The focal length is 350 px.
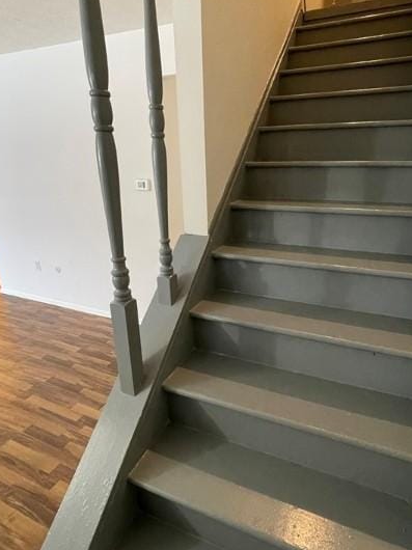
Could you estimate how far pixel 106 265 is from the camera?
328 cm

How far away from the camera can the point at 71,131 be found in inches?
119

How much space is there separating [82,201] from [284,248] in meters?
2.30

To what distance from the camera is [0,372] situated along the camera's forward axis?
2644 millimetres

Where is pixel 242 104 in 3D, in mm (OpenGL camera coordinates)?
(183, 841, -1675)

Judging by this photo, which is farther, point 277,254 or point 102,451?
point 277,254

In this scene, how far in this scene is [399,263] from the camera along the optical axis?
1249 mm

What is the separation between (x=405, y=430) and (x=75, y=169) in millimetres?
3087

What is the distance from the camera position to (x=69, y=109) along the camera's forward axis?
2946 millimetres

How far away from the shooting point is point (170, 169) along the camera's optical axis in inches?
107

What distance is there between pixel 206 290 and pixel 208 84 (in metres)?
0.81

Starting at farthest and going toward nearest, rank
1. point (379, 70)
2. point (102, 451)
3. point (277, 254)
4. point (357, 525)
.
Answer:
1. point (379, 70)
2. point (277, 254)
3. point (102, 451)
4. point (357, 525)

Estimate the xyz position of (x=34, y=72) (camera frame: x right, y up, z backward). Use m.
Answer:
(-1.46, 1.75, -3.02)

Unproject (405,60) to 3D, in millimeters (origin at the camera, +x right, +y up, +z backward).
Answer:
(1100, 1181, -1821)

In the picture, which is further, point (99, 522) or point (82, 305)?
point (82, 305)

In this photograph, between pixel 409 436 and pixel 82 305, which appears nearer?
pixel 409 436

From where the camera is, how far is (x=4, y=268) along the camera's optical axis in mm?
4146

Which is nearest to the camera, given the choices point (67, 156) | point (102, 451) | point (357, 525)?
point (357, 525)

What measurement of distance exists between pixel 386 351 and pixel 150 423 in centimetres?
80

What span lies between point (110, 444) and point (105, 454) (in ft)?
0.09

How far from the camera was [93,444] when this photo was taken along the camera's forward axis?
3.62ft

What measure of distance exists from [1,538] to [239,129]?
2.04 m

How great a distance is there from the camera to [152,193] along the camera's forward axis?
2.75 m
